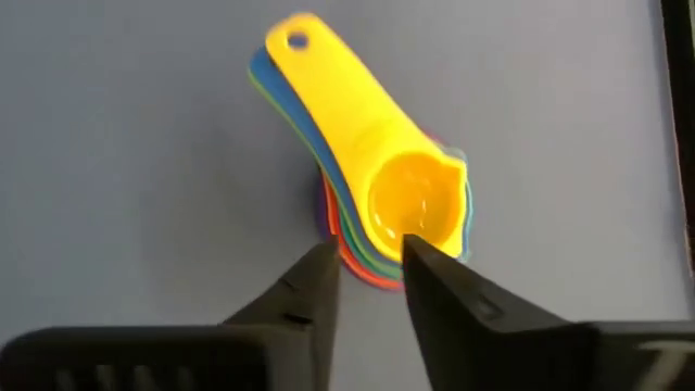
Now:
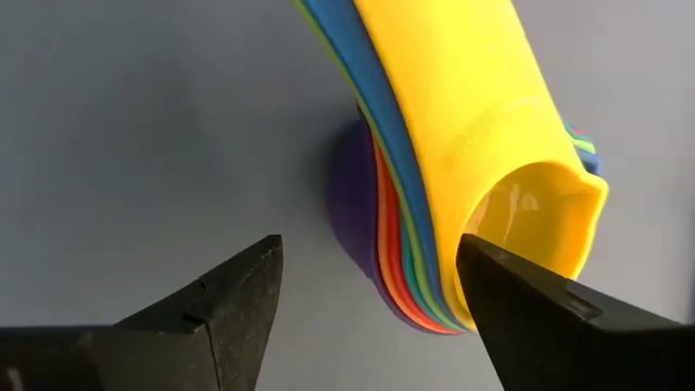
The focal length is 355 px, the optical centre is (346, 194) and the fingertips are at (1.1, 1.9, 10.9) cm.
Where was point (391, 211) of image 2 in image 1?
[331, 197]
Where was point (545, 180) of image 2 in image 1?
[427, 168]
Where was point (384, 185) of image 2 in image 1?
[325, 183]
